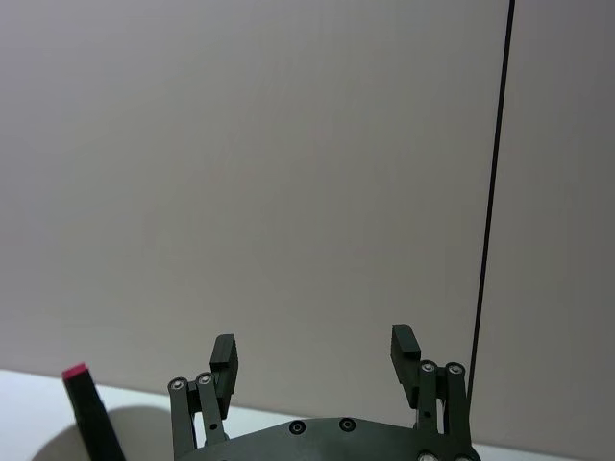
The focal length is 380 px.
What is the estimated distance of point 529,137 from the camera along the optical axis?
30.9 centimetres

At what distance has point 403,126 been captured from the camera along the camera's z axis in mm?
329

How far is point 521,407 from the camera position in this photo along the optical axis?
1.190 ft

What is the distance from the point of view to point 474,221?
1.096ft

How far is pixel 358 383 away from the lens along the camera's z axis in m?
0.40

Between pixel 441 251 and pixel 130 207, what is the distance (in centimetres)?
32.5

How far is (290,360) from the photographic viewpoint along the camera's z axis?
16.06 inches

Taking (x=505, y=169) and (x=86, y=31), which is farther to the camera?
(x=86, y=31)

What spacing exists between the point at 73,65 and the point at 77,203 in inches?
5.74

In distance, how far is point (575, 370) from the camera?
1.126 ft

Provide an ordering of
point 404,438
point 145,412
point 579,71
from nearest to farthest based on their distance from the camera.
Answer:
point 404,438
point 145,412
point 579,71

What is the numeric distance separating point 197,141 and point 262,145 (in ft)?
0.23

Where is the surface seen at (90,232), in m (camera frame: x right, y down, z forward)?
(-0.245, 0.002, 0.430)

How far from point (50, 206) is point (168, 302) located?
0.584 ft

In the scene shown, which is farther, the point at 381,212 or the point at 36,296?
the point at 36,296

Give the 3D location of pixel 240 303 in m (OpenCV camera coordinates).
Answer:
(-0.069, 0.078, 0.406)

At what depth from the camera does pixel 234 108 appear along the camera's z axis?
360 mm

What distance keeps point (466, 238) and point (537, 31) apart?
6.78 inches

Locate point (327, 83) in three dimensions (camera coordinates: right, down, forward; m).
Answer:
(0.020, -0.132, 0.336)

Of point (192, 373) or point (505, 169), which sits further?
point (192, 373)

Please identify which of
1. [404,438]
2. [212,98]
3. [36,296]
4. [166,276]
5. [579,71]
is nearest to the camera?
[404,438]

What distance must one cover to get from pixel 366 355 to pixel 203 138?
0.27m

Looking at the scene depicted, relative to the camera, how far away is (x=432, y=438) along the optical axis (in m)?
0.10
